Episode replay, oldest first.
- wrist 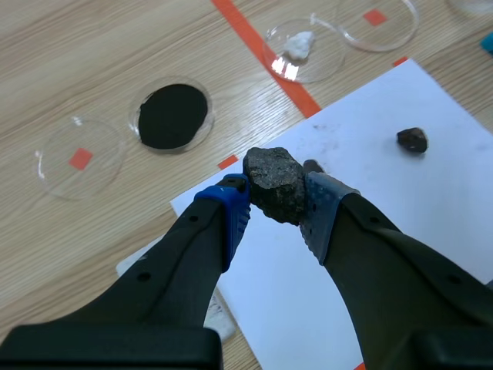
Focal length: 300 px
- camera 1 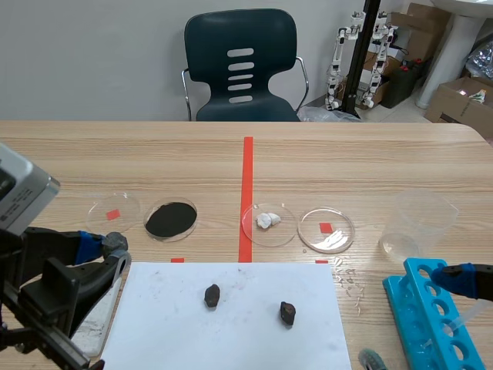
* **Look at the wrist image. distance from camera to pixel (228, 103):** 32.9 centimetres
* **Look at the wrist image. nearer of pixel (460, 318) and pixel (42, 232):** pixel (460, 318)
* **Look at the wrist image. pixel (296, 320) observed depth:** 25.2 centimetres
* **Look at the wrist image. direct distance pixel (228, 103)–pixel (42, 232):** 22.8 centimetres
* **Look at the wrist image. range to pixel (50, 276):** 27.7 centimetres
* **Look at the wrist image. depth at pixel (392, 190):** 28.5 centimetres
